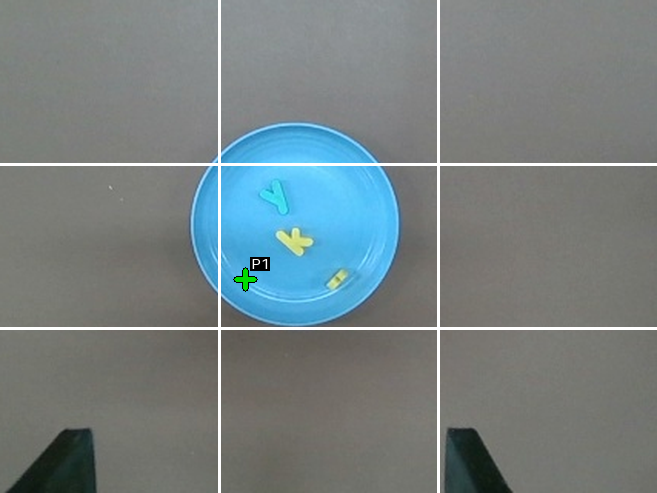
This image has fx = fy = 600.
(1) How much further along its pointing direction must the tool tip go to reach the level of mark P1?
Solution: 42.5 cm
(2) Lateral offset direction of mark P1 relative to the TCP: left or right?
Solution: left
